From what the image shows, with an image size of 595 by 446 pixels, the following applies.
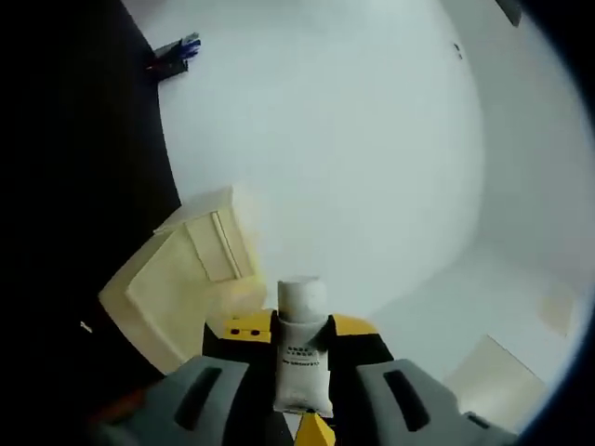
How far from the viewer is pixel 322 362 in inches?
3.58

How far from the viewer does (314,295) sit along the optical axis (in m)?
0.096

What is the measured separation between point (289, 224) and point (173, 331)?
0.443 meters

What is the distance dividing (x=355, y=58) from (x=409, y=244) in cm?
76.7

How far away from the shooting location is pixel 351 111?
50.6 cm

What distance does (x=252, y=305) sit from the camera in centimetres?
50.5

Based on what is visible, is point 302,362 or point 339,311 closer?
point 302,362

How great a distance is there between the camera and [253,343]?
7.3cm

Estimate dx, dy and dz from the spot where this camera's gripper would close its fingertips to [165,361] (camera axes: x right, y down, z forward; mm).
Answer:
(-137, 93, 3)

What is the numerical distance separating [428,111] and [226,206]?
83.5 cm

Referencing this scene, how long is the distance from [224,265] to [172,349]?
197 millimetres

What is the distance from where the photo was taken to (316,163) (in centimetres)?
52.7

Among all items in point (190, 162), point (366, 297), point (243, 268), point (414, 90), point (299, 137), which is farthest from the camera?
point (366, 297)

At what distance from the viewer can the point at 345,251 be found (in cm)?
65.9

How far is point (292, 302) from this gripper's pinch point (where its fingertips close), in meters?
0.033

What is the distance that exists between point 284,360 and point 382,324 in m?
0.885

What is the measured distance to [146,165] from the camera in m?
0.271

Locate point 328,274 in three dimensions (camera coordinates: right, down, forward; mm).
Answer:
(97, 181, 671)

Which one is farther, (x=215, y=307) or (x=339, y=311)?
(x=339, y=311)

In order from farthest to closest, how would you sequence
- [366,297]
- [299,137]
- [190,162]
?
1. [366,297]
2. [299,137]
3. [190,162]

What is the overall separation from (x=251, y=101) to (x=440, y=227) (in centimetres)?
98.3

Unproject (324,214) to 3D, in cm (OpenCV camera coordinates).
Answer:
(7.2, -2.7, 58.7)

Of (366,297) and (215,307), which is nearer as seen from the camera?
(215,307)

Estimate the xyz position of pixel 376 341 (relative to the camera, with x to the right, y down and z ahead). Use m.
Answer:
(0.033, 0.052, 0.070)

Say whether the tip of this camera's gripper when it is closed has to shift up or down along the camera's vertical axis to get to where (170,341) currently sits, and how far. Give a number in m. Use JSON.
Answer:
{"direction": "down", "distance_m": 0.060}

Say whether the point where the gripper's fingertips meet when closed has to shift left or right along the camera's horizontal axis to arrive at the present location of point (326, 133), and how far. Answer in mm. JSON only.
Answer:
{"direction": "right", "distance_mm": 75}

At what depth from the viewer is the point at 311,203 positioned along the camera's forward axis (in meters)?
0.562
